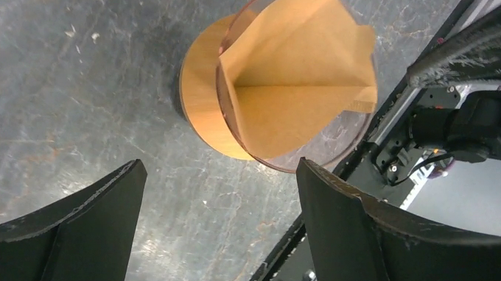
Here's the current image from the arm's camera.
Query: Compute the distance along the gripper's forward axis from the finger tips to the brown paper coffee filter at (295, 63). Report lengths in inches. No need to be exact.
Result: 4
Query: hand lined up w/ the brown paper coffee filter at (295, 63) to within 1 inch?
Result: no
